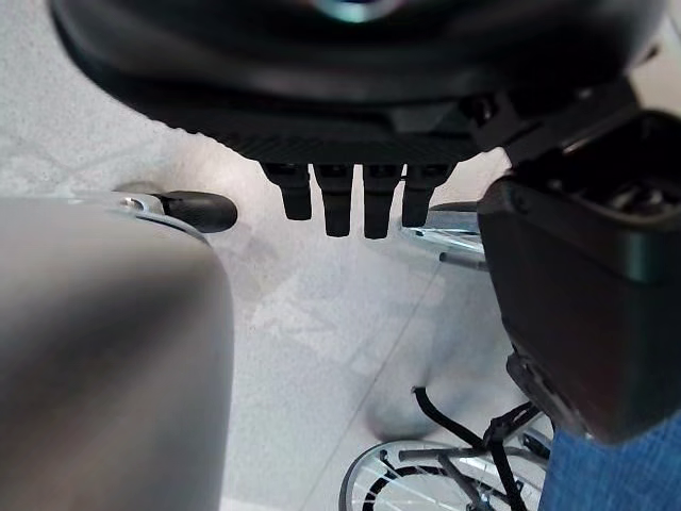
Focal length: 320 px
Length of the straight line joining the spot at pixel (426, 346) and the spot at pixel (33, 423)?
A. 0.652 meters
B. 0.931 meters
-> A
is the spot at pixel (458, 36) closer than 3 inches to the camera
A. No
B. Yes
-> B
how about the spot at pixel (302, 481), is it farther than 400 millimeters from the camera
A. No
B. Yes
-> B
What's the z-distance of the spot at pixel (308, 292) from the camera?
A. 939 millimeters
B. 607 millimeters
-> B
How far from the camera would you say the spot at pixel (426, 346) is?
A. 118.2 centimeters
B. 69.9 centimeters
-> B
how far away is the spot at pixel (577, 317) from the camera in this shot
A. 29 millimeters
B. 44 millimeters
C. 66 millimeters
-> C
